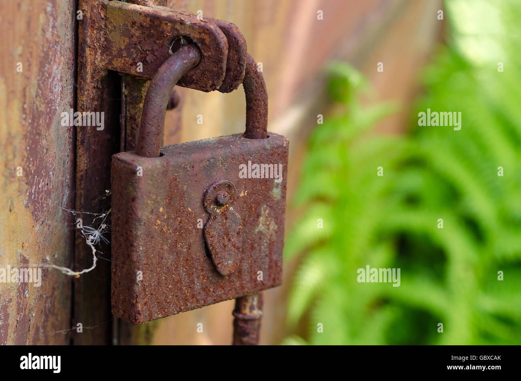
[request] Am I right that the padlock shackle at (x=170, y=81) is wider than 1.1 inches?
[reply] Yes.
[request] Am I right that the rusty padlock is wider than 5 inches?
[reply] No.
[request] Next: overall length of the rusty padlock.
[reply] 4.1 inches.
